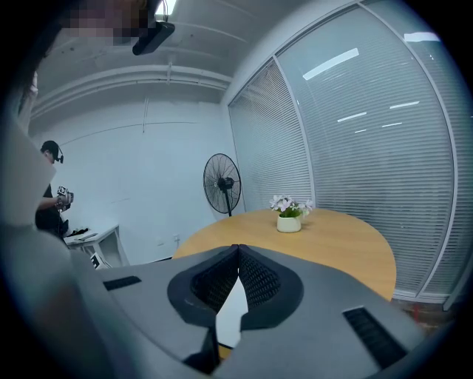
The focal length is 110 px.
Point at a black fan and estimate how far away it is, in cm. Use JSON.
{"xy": [222, 183], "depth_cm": 143.8}
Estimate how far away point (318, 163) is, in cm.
77.7
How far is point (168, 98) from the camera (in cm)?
142.2
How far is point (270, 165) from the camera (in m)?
1.211
